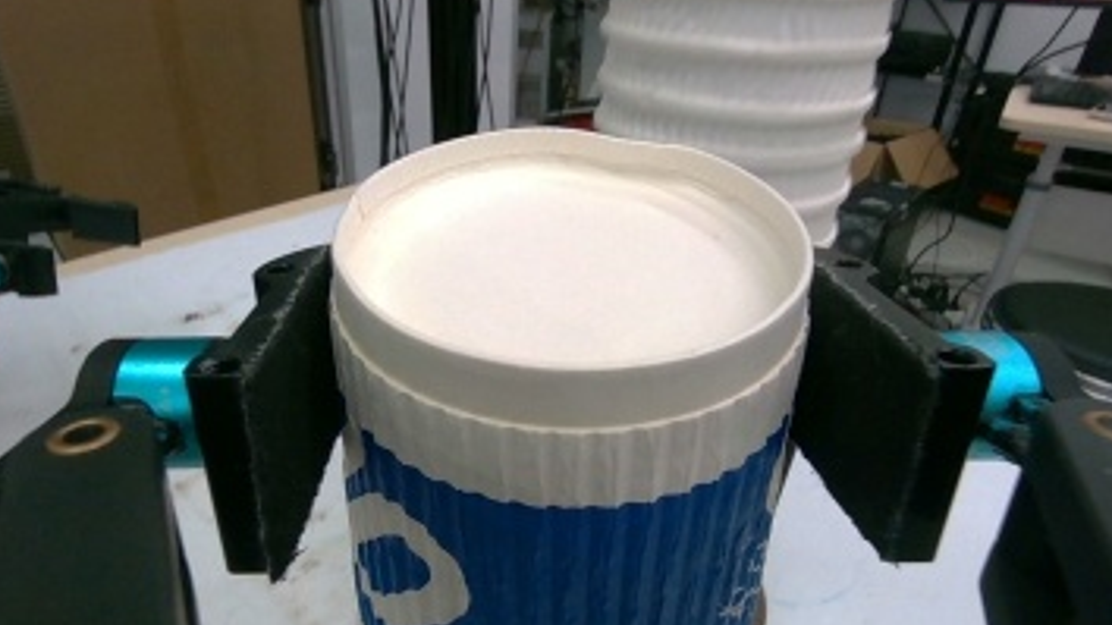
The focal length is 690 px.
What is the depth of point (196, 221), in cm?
197.6
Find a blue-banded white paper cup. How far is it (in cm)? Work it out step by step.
Location: (573, 268)
Endpoints: (350, 417), (786, 417)
Size in the image = 786 − 350 = 436 px
True size ≈ 5.4 cm
Depth = focal length × true size ÷ size in the image = 690 × 5.4 ÷ 436 = 8.5 cm
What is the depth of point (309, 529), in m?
0.344
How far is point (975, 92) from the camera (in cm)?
243.7
